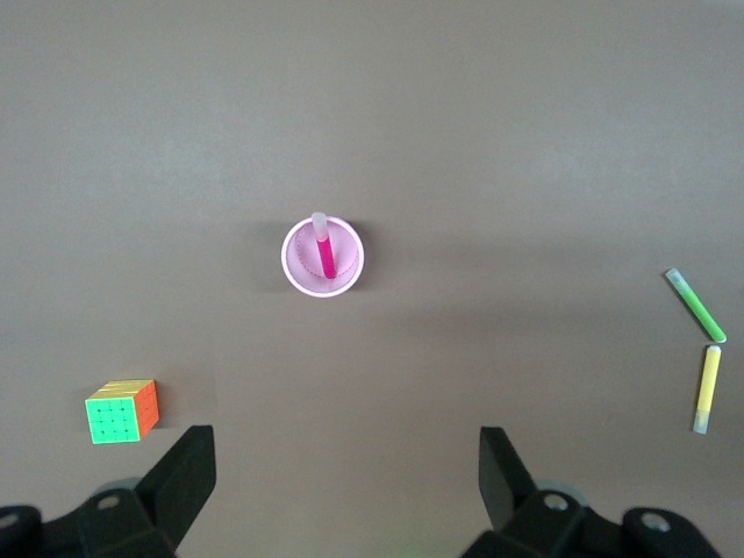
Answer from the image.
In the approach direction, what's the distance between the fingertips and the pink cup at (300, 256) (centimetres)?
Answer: 42.0 cm
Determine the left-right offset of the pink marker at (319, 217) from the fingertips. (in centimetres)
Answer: 4.9 cm to the left
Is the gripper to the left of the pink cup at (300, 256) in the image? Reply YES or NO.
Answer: NO
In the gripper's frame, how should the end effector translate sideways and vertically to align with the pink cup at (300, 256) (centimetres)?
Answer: 8.6 cm to the left, 6.1 cm up
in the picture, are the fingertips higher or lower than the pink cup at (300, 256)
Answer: lower
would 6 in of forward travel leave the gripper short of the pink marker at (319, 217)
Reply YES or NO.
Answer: YES
